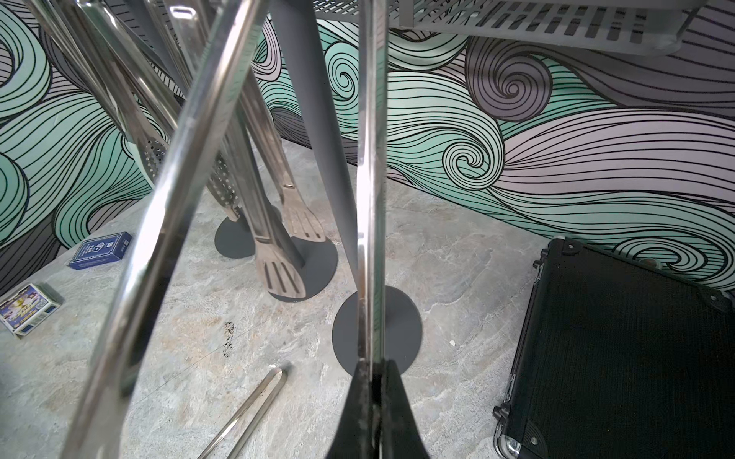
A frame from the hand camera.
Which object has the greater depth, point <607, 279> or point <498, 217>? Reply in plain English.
Point <498, 217> sits farther back.
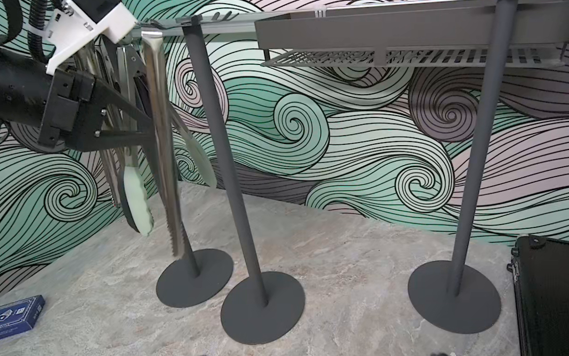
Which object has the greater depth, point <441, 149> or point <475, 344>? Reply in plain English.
Point <441, 149> sits farther back.
